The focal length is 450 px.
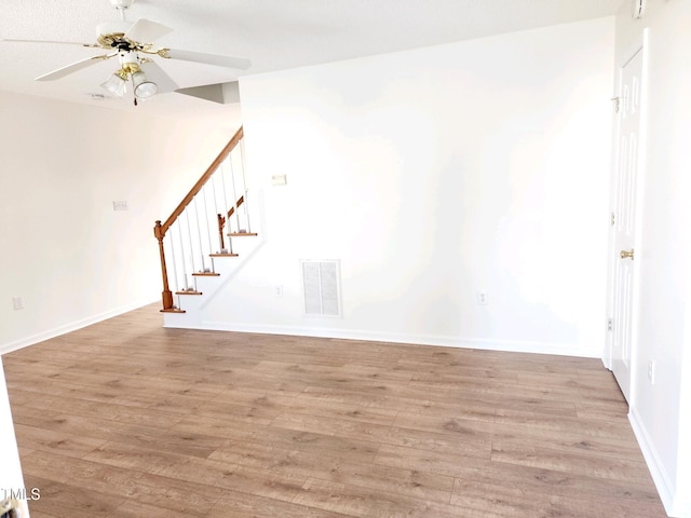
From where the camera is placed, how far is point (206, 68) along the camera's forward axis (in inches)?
156

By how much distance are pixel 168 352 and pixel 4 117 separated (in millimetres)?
2751

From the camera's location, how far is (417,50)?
145 inches

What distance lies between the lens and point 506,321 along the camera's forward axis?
3738 millimetres

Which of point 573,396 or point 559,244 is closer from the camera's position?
point 573,396

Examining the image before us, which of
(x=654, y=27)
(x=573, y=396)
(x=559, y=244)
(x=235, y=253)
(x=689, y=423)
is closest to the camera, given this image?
(x=689, y=423)

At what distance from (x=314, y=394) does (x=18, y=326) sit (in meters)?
3.28

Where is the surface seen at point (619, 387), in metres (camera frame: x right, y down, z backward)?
(1.79, 0.85, -2.96)

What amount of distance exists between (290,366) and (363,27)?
2.60 meters

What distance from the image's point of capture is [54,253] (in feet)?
15.7

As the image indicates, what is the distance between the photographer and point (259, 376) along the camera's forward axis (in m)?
3.50

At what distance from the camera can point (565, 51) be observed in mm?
3295

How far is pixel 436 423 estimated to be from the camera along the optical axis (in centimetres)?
265

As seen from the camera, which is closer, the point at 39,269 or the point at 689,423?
the point at 689,423

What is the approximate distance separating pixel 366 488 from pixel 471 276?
2.14m

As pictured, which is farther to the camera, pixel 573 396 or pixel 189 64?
pixel 189 64

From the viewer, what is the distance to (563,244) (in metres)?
3.50

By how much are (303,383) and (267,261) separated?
5.10ft

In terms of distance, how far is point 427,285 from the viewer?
3930 mm

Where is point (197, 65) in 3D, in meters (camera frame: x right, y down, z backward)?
(-1.26, -1.65, -3.84)

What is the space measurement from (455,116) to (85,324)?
4.52m

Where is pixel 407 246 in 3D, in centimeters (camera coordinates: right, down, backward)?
(54, -11, -394)

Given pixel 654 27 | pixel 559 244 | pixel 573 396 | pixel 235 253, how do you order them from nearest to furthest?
pixel 654 27 < pixel 573 396 < pixel 559 244 < pixel 235 253
